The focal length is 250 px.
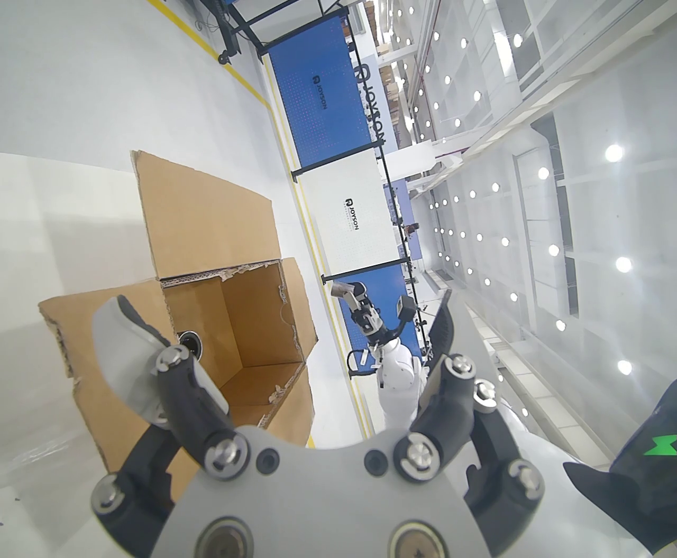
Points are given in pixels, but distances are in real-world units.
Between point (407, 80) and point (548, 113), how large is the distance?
381.4cm

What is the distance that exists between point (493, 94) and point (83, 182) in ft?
20.574

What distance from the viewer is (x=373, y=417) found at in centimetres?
370.0

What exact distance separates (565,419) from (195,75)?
22.319ft

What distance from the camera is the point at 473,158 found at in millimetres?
5747

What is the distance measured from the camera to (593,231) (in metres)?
3.660

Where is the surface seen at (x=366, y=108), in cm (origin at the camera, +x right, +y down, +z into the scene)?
(48.4, -199.7, 281.3)

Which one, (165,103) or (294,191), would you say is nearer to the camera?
(165,103)

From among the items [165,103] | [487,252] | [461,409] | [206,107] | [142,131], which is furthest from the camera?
[487,252]

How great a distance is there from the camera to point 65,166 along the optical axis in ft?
0.999

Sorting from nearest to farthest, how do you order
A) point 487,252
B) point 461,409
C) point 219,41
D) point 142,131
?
point 461,409 → point 142,131 → point 219,41 → point 487,252

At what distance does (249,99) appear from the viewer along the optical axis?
2444 mm

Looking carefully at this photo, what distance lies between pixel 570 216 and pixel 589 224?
364mm

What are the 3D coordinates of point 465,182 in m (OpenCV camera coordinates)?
(3.705, -2.651, 6.496)

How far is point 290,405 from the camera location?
43.6cm

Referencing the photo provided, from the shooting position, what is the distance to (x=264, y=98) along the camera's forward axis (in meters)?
2.821

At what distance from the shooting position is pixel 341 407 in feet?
10.232

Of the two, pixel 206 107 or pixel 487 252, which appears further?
pixel 487 252

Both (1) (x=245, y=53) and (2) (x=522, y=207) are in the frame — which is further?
(2) (x=522, y=207)

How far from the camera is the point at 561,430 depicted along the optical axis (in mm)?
3919

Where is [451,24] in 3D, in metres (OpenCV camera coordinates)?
(2.683, -5.455, 4.863)

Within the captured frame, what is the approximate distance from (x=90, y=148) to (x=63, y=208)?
943mm

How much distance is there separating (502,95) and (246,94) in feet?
14.945
